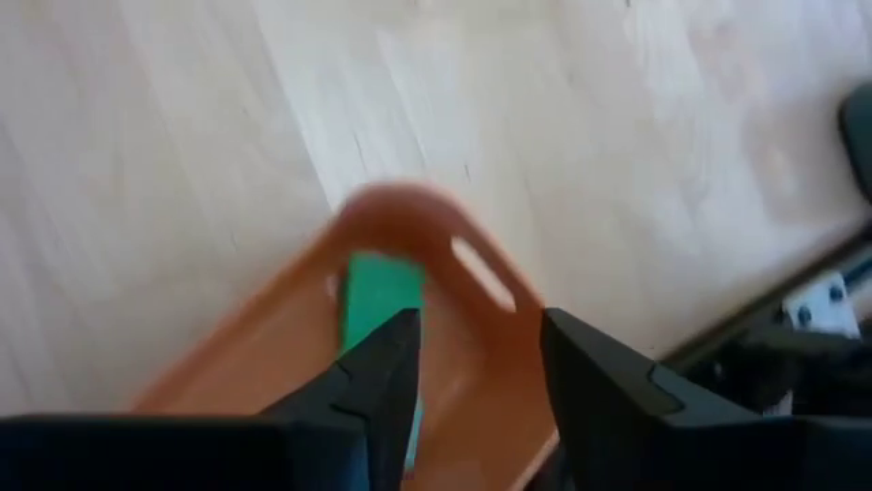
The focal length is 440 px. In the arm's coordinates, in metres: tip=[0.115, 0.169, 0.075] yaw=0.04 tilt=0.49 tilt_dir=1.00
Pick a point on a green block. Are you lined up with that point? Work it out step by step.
Green block: at (379, 300)
Where the gripper would land: (407, 297)
Error right in the picture: about -0.012 m
Error up in the picture: about -0.001 m
Picture right, in the arm's axes = (cos(yaw), sin(yaw)) = (cos(0.04), sin(0.04)) = (0.999, 0.040)
Picture up, in the arm's axes = (-sin(yaw), cos(yaw)) = (-0.040, 0.999)
Move = error right * picture right + error up * picture up = -0.012 * (0.999, 0.040) + (-0.001) * (-0.040, 0.999) = (-0.012, -0.001) m
Target = tip + move = (0.115, 0.169) + (-0.012, -0.001) = (0.103, 0.168) m
Length of the move = sqrt((-0.012)^2 + (-0.001)^2) = 0.012 m
Lined up (within 0.02 m)? 0.012 < 0.02, so yes
